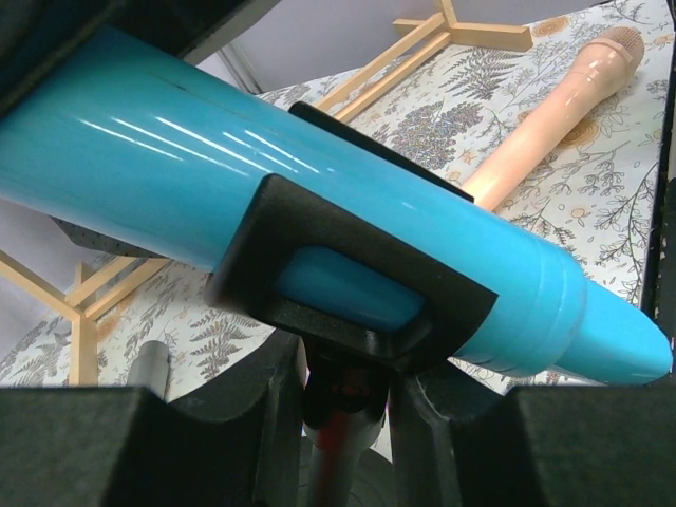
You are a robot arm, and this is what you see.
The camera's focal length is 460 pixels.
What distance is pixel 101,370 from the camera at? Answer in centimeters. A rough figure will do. Roughly 48 cm.
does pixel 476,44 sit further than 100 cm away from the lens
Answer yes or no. no
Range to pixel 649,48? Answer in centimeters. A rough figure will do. Its depth is about 40 cm.
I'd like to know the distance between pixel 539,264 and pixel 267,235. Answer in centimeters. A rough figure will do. Close to 5 cm.
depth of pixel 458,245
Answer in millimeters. 80 mm or so.
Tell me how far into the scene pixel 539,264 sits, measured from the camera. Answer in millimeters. The depth is 87 mm.
